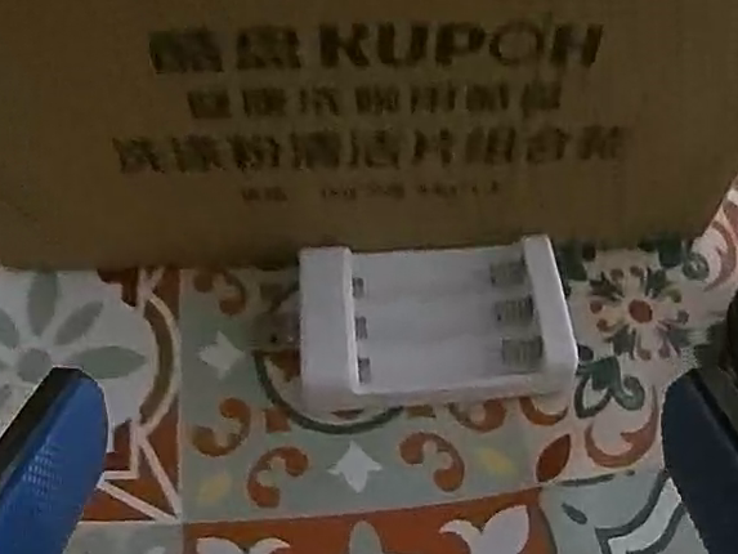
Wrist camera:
### Give an estimate of the overall length of the white battery charger. Reply in plain English.
At its longest, the white battery charger measures roughly 7.5 centimetres.

### The white battery charger at pixel [435, 330] to the open cardboard box at pixel [356, 12], how far? Reply in plain English.
The white battery charger and the open cardboard box sit about 9.6 centimetres from each other.

### Does the white battery charger or the open cardboard box sit farther from the camera? Reply in plain English.
As for the white battery charger and the open cardboard box, the farther away is the white battery charger.

